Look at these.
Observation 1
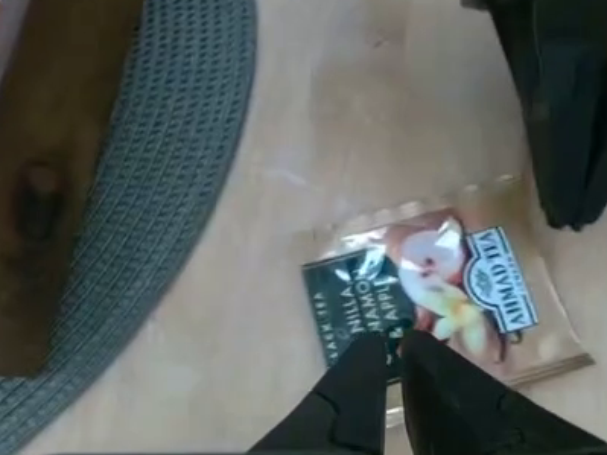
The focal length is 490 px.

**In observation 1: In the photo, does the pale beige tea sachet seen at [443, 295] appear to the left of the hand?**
nope

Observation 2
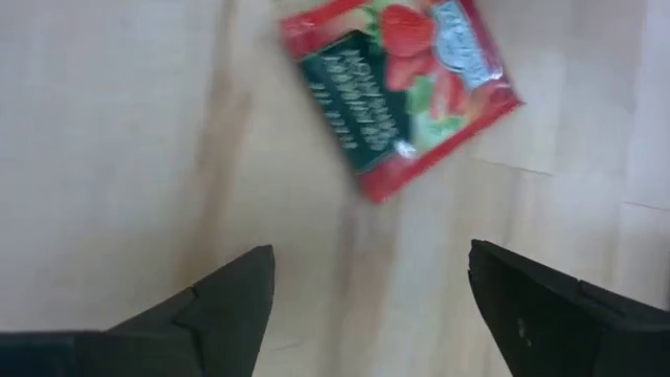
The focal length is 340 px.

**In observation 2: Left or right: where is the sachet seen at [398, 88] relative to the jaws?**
right

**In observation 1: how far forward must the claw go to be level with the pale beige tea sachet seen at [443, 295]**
4.7 centimeters

